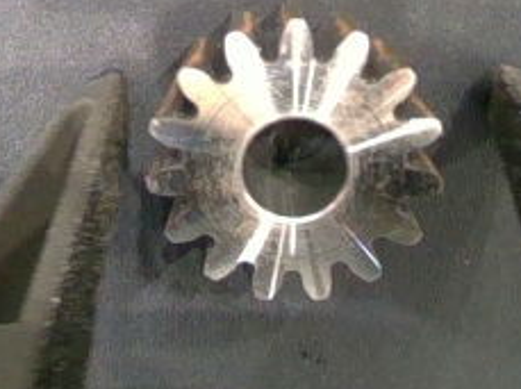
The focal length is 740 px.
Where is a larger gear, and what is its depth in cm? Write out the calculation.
Location: (290, 167)
Endpoints: (165, 104), (405, 202)
Span in the image = sqrt((405 - 165)**2 + (202 - 104)**2) = 259 px
Real span ~ 3.7 cm
Depth = focal length * real span / span in the image = 740 * 3.7 / 259 = 10.6 cm
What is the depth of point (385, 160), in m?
0.104
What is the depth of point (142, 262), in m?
0.136
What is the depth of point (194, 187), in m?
0.106
